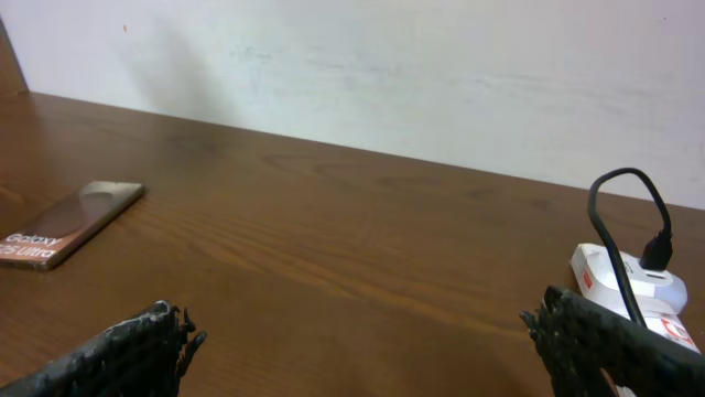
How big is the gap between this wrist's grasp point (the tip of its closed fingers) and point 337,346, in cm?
20.2

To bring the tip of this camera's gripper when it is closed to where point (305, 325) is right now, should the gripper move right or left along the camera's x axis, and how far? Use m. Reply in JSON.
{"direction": "left", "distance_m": 0.036}

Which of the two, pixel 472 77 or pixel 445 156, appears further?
pixel 445 156

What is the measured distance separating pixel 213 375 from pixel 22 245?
26.1 cm

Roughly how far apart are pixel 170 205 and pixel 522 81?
0.504m

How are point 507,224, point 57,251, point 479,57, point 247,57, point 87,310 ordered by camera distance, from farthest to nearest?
point 247,57 → point 479,57 → point 507,224 → point 57,251 → point 87,310

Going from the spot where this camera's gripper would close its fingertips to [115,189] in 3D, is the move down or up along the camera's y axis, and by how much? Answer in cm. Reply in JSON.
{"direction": "up", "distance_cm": 4.5}

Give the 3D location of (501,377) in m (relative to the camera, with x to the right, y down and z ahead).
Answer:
(0.112, 0.133, 0.260)

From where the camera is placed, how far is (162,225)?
0.406 meters

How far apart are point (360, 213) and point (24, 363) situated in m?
0.328

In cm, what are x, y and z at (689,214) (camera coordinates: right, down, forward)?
(45.3, 2.4, 47.2)

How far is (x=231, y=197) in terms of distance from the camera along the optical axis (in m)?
0.464

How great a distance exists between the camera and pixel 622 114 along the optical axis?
19.03 inches

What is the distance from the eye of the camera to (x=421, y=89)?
540 mm

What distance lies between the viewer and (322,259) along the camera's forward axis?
36.6 cm

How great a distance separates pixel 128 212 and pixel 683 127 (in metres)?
0.718

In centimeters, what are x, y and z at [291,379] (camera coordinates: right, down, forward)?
(-4.1, 13.0, 25.4)

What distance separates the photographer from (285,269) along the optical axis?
353 millimetres

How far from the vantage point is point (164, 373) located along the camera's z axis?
0.289ft

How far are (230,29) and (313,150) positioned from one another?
24.2cm

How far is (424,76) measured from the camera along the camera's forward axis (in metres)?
0.529

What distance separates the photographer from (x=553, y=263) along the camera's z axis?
0.374 m

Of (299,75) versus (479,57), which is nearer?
(479,57)

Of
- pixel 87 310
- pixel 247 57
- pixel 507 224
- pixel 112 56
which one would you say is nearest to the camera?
pixel 87 310

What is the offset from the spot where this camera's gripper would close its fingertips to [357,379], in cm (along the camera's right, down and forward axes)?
(0.6, 9.7, 16.1)

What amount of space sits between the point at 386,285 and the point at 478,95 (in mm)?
338

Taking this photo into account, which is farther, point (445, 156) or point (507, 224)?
point (445, 156)
